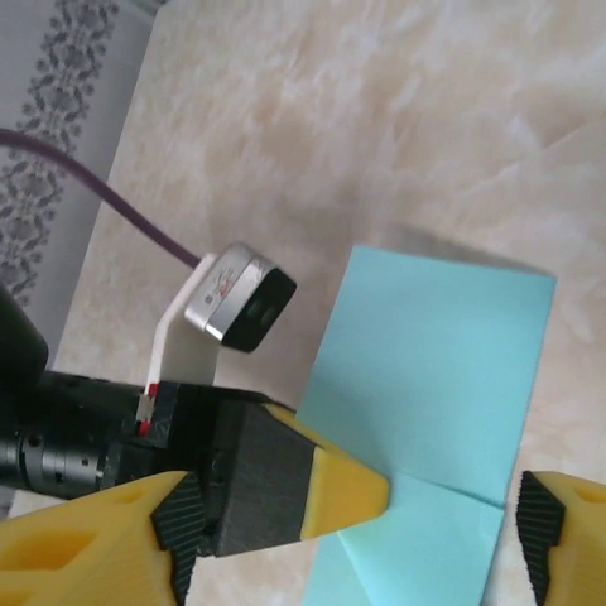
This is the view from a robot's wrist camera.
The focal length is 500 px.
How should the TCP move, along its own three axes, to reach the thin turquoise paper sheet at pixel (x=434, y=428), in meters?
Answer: 0.035 meters right; 0.074 meters down; 0.110 meters forward
